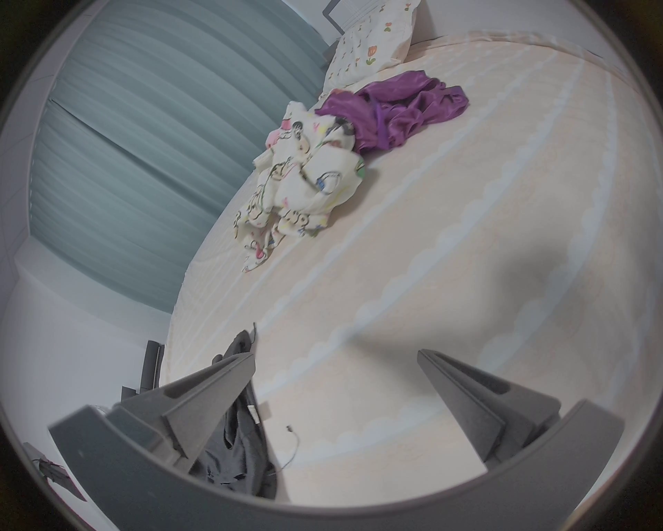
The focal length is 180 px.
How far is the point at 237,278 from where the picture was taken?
0.35 meters

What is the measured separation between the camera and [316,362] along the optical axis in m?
0.15

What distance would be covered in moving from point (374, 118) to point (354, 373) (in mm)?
267

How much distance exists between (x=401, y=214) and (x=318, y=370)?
6.20 inches

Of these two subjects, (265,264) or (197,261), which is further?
(197,261)

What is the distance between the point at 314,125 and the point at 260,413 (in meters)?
0.34

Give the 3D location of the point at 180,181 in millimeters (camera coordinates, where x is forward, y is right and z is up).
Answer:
(1092, -1207, 678)

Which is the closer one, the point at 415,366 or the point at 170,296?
the point at 415,366

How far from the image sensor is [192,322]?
0.48m

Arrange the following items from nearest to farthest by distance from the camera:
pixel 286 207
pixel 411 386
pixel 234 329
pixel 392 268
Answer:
1. pixel 411 386
2. pixel 392 268
3. pixel 286 207
4. pixel 234 329

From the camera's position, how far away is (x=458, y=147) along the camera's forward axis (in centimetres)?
14.0

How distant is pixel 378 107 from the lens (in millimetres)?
179

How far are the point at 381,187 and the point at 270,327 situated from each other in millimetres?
209

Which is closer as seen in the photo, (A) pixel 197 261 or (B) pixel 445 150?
(B) pixel 445 150

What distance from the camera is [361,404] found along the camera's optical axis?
4.20 inches

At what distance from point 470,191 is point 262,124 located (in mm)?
1494

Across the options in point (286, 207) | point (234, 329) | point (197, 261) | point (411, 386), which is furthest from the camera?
point (197, 261)

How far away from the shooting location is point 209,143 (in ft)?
3.31

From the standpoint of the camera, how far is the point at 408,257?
13.5 centimetres

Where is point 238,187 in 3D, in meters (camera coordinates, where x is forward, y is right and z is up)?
(1.313, -0.762, 0.644)

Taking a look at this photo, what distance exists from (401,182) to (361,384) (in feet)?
0.62

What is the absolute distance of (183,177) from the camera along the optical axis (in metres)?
1.08

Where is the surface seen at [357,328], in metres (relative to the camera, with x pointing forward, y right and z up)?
(0.137, 0.022, -0.050)
